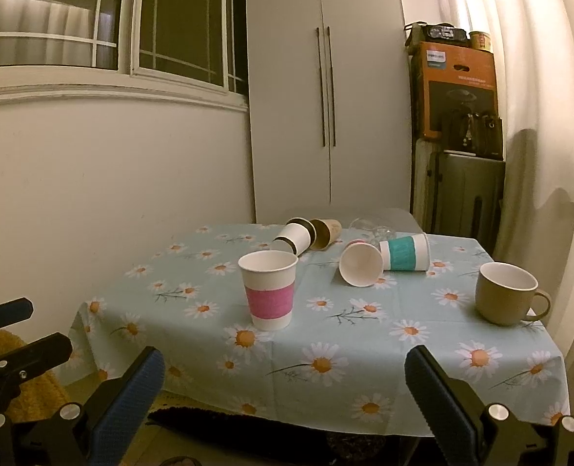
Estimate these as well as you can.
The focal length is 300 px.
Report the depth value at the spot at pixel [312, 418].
14.4 inches.
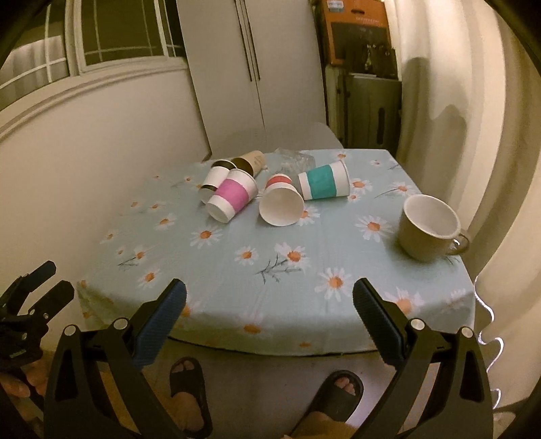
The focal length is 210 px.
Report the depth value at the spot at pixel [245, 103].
56.7 inches.
